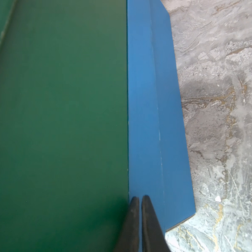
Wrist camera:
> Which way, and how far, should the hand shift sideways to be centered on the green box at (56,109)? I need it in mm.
left: 43 millimeters
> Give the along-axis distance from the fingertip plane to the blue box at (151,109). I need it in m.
~0.072 meters
